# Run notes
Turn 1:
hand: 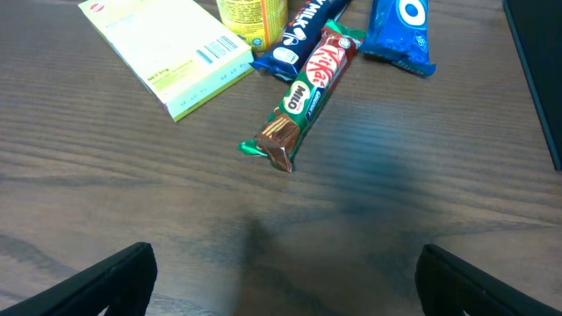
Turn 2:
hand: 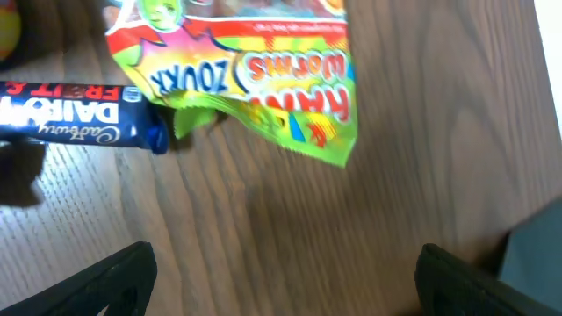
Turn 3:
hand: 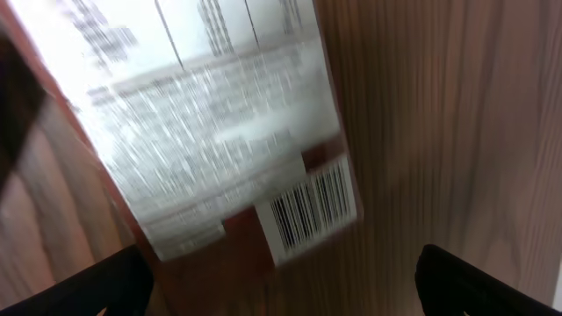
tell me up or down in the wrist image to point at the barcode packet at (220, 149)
up

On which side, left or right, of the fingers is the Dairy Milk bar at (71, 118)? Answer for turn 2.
left

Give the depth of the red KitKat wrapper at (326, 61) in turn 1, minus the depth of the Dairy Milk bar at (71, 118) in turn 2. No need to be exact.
0.08 m

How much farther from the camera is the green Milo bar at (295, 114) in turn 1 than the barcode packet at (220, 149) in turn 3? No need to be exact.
0.11 m

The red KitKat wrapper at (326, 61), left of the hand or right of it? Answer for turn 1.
right

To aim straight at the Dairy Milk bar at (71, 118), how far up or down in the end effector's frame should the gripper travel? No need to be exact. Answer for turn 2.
0.03 m up

